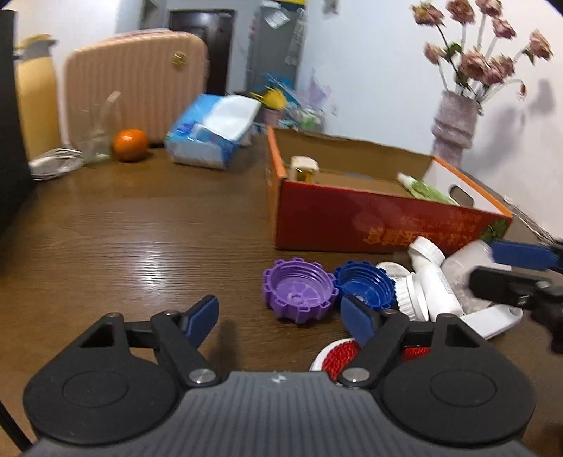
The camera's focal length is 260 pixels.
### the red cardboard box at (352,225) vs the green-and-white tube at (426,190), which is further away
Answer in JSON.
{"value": "green-and-white tube"}

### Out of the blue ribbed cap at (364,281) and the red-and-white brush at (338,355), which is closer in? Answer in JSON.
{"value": "red-and-white brush"}

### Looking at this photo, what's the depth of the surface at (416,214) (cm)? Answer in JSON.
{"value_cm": 23.6}

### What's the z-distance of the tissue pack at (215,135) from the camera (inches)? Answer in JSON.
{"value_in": 13.6}

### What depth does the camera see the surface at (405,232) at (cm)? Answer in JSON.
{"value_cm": 24.7}

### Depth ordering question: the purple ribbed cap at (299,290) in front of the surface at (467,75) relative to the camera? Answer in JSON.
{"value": true}

